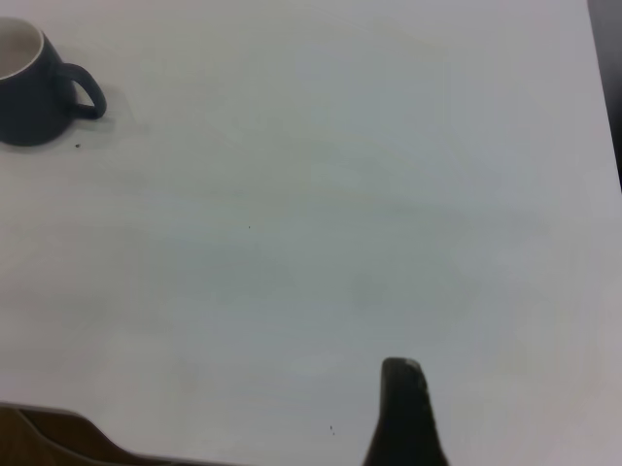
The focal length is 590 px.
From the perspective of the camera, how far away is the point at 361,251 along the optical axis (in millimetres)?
516

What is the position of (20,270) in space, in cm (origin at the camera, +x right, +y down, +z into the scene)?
(-23.7, 2.7, 49.8)

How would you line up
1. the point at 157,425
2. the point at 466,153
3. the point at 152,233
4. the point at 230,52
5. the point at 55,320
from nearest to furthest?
1. the point at 157,425
2. the point at 55,320
3. the point at 152,233
4. the point at 466,153
5. the point at 230,52

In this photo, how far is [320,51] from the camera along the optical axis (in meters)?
0.63

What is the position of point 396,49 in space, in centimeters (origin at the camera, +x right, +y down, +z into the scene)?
(9.6, -20.2, 63.5)

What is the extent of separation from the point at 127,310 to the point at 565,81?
1.606 ft

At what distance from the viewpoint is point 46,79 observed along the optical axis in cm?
50.3

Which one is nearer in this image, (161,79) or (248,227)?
(248,227)

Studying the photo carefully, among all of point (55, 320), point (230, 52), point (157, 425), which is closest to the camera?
point (157, 425)

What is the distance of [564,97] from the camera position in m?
0.61

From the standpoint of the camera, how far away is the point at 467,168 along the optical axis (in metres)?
0.56

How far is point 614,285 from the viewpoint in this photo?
1.668 ft

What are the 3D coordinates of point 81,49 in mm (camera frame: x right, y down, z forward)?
(-233, -197, 620)

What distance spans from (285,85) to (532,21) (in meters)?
0.29

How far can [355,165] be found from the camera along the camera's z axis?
1.840 feet

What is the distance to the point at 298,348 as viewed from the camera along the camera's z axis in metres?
0.47

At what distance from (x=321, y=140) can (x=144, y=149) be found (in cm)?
16.8

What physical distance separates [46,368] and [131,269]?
100 millimetres

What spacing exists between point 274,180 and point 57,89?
205 mm

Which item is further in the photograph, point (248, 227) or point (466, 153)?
point (466, 153)

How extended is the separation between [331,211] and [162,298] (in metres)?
0.17

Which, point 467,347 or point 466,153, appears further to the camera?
point 466,153

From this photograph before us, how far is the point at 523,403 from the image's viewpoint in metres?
0.46
